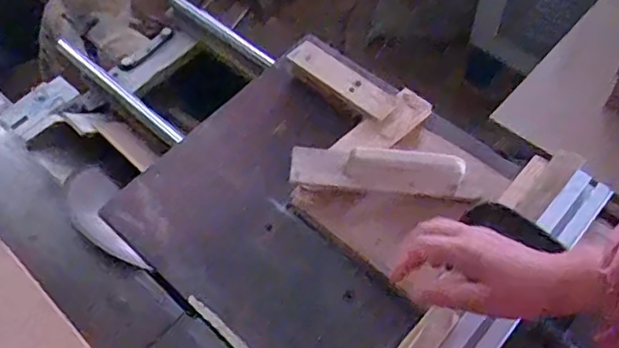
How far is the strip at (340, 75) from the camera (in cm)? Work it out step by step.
Edge pixels: (291, 51), (388, 114)
Physical size ≈ 14.0 cm
Apparent size = √((388 - 291)² + (114 - 51)²) = 116 px
Focal length ≈ 600 px
Distance from the camera = focal length · physical size / apparent size = 600 · 14.0 / 116 = 72.4 cm
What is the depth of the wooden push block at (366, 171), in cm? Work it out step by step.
Edge pixels: (290, 161), (465, 176)
Physical size ≈ 18.3 cm
Apparent size = √((465 - 290)² + (176 - 161)²) = 176 px
Distance from the camera = focal length · physical size / apparent size = 600 · 18.3 / 176 = 62.4 cm
